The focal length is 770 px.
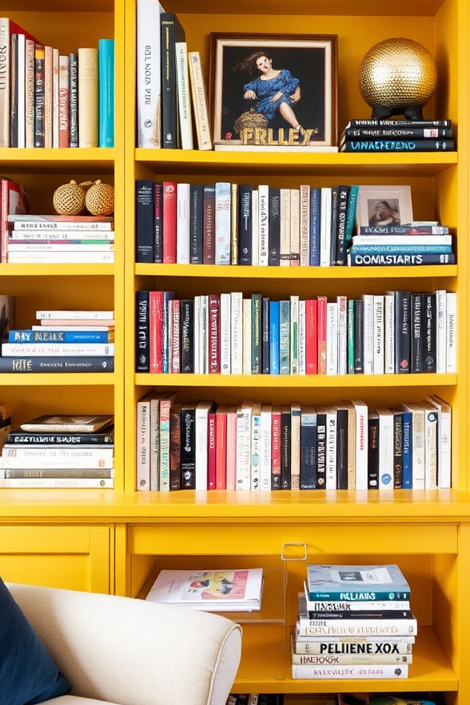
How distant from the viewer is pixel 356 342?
213 cm

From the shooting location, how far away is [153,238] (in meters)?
2.13

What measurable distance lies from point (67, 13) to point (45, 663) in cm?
185

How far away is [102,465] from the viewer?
2159 mm

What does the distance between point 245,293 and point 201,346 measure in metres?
0.34

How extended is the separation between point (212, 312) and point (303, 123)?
604 mm

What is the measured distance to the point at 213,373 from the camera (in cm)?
214

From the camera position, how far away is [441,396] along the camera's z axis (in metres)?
2.32

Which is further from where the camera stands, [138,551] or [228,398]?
[228,398]

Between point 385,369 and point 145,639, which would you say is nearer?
point 145,639

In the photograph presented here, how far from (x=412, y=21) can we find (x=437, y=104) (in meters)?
0.29

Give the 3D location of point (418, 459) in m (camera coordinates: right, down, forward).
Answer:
(0.51, 0.30, 2.15)

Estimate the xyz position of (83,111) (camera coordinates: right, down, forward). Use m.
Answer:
(-0.41, -0.66, 2.11)

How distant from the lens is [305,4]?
224 centimetres

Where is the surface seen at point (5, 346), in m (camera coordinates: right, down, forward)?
(-0.62, -0.02, 2.17)

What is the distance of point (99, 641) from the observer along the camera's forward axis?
1.60 metres

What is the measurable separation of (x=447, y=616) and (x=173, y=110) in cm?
160

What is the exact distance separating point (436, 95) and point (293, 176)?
1.64ft

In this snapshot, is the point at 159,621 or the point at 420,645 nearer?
the point at 159,621

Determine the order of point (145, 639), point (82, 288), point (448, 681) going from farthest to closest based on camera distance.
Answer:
point (82, 288) > point (448, 681) > point (145, 639)

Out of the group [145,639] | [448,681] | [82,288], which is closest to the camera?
[145,639]

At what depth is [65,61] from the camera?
210 cm

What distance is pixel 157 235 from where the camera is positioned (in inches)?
83.9
